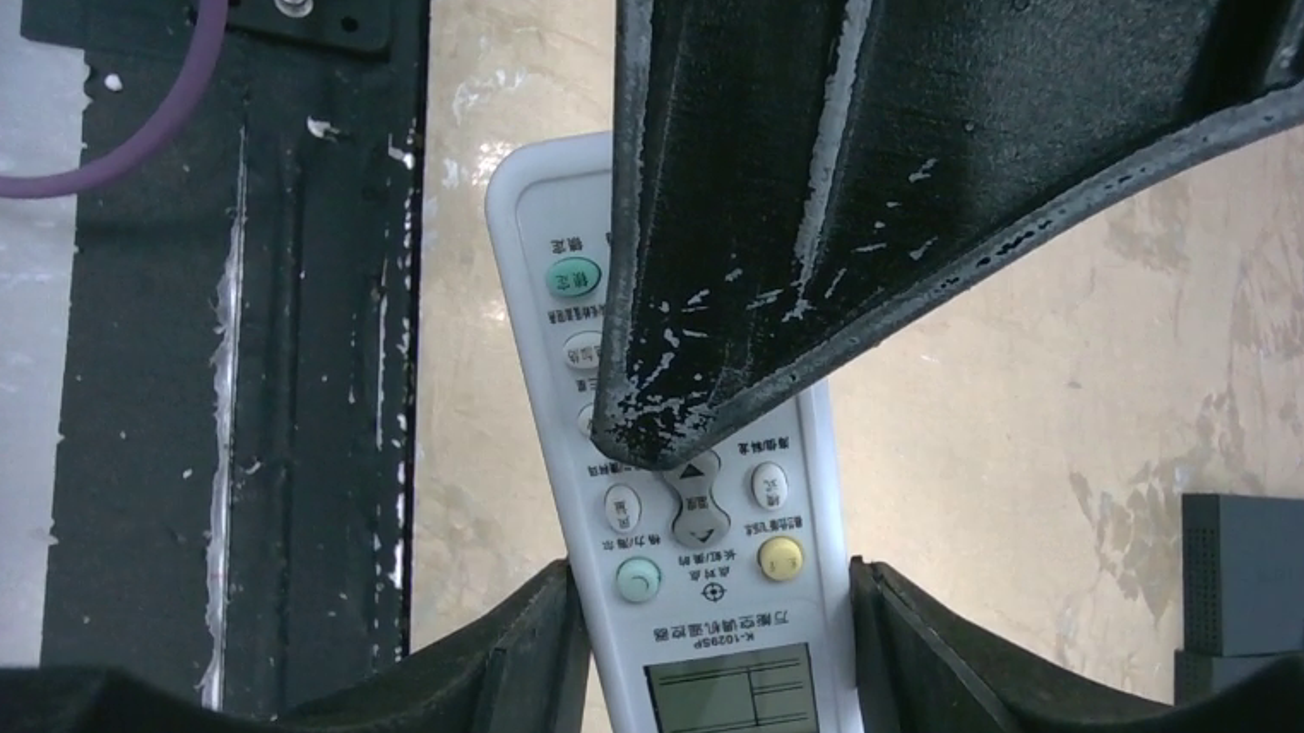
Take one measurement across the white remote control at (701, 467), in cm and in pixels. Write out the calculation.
True size ≈ 4.7 cm
Edges: (557, 503), (831, 436)
Size in pixels = √((831 − 557)² + (503 − 436)²) = 282 px
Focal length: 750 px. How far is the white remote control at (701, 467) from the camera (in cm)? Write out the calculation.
Distance from the camera = focal length × true size / size in pixels = 750 × 4.7 / 282 = 12.5 cm
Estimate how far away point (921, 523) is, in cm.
40.1
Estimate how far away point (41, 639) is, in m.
0.247
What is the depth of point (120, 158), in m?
0.234
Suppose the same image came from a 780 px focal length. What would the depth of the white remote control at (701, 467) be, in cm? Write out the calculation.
Distance from the camera = focal length × true size / size in pixels = 780 × 4.7 / 282 = 13.0 cm
